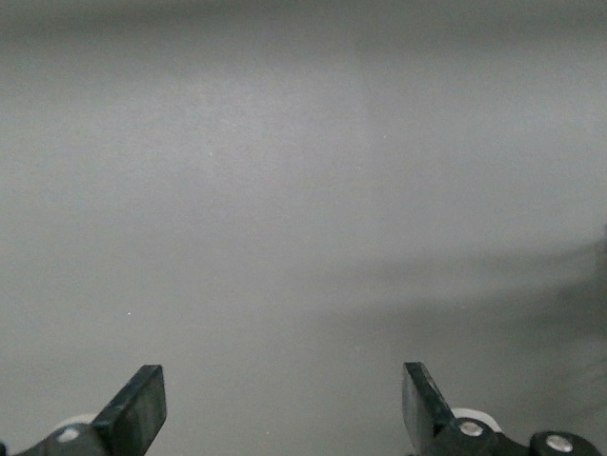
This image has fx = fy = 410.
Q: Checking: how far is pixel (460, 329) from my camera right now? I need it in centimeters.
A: 56.1 cm
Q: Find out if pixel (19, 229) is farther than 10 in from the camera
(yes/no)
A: yes
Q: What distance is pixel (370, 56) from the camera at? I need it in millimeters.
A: 523 mm
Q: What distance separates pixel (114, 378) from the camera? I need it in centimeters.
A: 58.8 cm
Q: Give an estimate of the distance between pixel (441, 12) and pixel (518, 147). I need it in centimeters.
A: 20.0 cm
